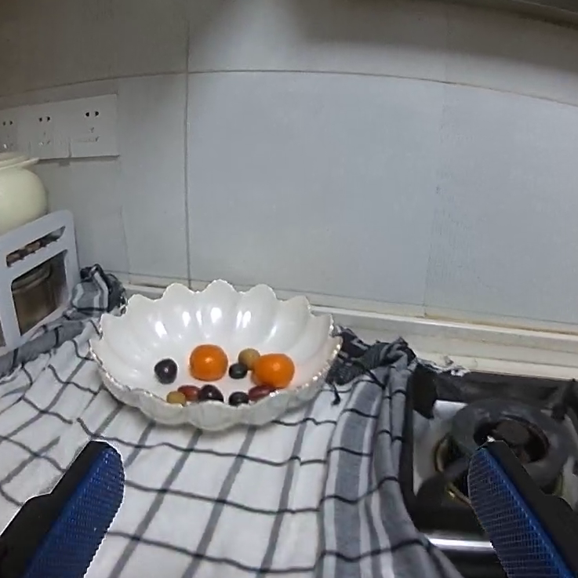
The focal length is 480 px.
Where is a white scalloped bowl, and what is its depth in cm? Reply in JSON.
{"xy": [155, 328], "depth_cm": 61.1}
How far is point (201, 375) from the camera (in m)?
0.548
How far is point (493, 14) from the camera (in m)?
0.476
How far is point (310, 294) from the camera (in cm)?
67.6
